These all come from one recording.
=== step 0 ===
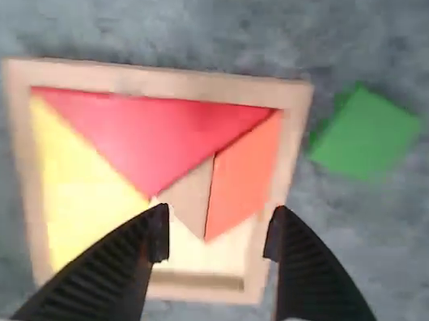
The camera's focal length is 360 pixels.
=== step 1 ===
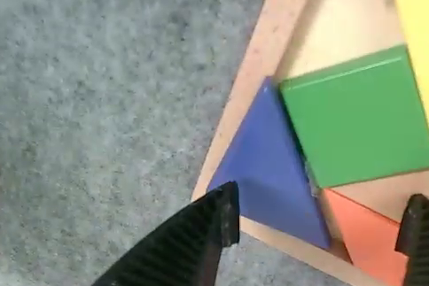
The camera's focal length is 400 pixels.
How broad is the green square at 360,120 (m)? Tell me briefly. Around 0.035 m across.
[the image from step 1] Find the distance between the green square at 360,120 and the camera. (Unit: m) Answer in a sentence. The depth is 0.109 m.
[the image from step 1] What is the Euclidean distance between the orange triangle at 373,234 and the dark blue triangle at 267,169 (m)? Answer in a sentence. That's roughly 0.040 m.
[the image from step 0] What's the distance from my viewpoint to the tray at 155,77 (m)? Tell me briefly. About 0.144 m from the camera.
